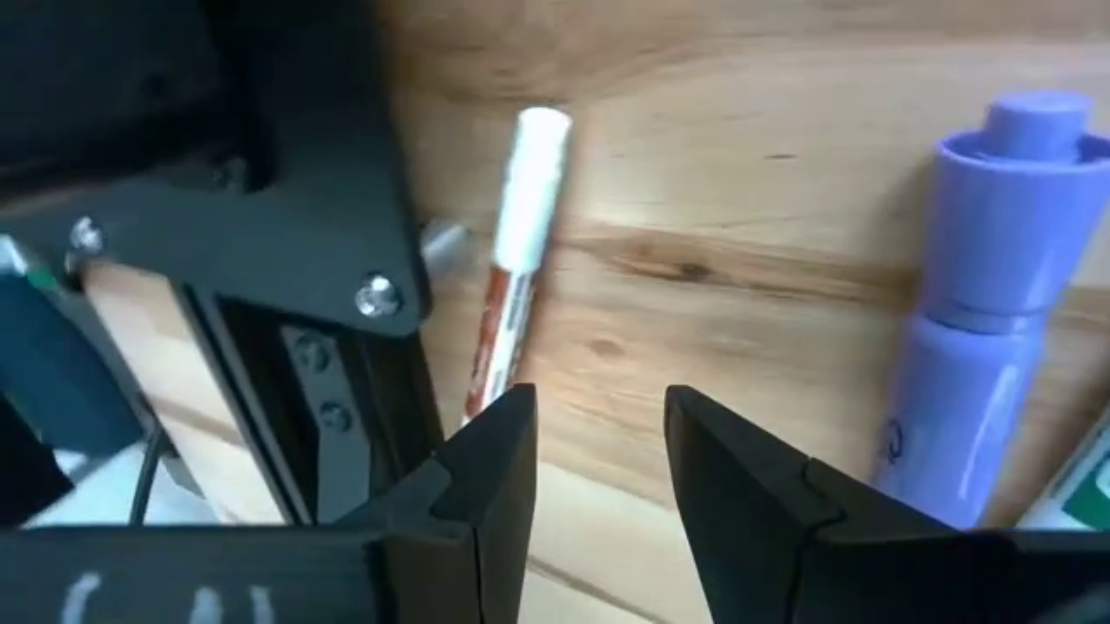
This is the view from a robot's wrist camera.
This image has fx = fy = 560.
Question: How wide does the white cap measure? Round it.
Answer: 1 centimeter.

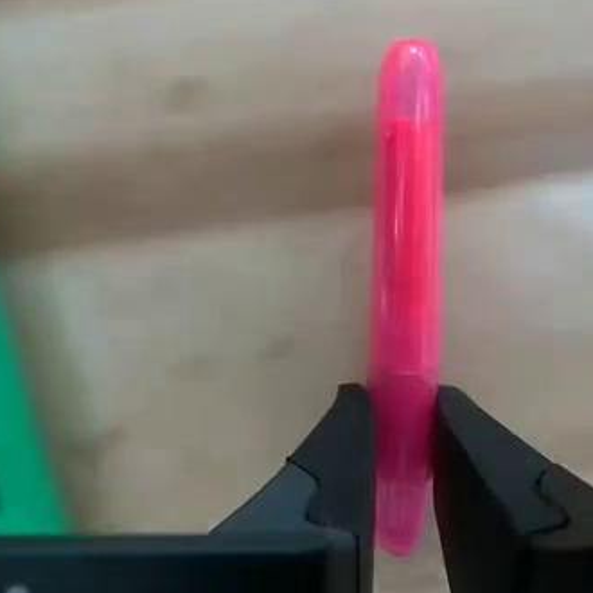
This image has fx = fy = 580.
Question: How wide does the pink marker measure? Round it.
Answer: 1 centimeter.

